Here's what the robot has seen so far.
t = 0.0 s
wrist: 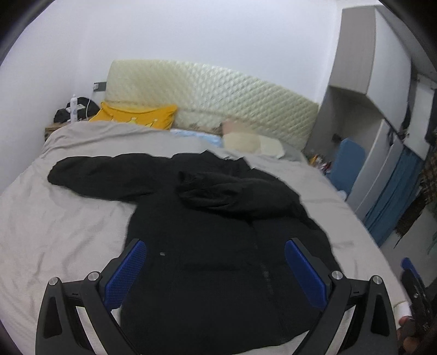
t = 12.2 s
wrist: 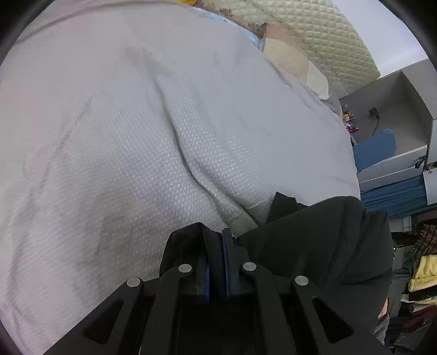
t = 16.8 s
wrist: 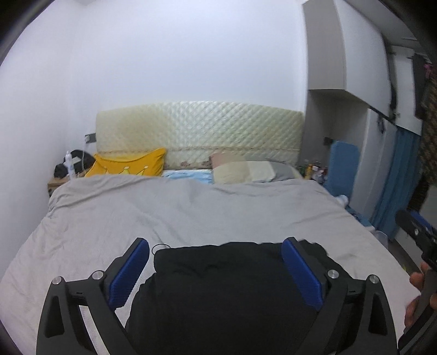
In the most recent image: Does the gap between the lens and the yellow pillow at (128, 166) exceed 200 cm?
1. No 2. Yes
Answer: 1
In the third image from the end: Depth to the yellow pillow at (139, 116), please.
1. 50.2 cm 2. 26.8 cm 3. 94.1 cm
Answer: 3
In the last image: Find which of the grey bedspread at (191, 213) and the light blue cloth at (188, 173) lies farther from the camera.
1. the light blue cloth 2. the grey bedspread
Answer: 1
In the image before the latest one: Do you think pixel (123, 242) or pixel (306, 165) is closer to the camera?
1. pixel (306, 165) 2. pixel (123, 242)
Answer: 2
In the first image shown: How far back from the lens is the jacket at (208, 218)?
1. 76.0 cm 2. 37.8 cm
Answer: 2
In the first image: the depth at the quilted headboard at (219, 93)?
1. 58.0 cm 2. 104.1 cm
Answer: 2
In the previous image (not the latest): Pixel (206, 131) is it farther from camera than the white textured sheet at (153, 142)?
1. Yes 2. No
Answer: 1
